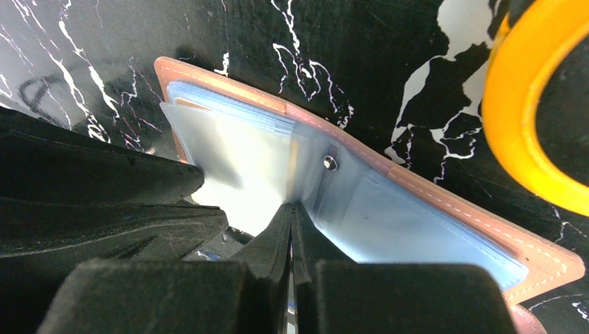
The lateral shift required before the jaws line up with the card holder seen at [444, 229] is 0.055 m to the right.
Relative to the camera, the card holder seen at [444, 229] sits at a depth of 0.106 m.
